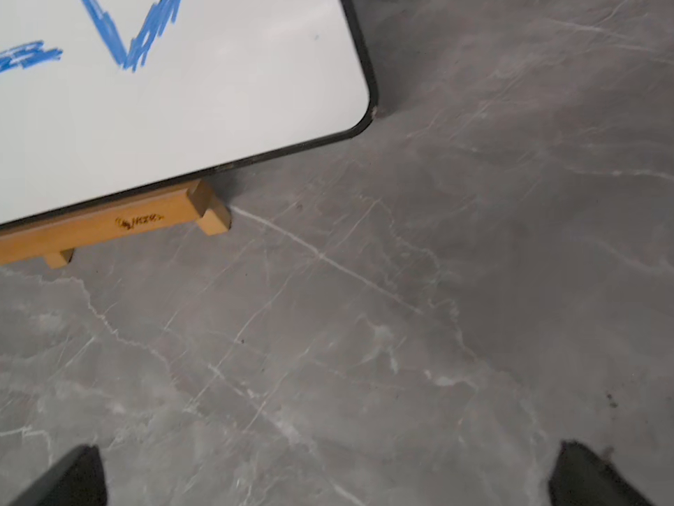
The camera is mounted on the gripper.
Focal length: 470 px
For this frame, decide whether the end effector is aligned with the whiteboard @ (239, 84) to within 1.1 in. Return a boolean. False
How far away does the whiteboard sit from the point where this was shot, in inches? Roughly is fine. 10 in or so.
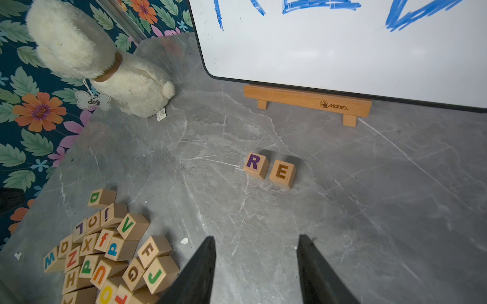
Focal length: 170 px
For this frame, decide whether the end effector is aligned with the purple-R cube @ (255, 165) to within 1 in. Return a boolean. False
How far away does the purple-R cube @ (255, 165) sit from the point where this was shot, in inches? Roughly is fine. 10 in or so.
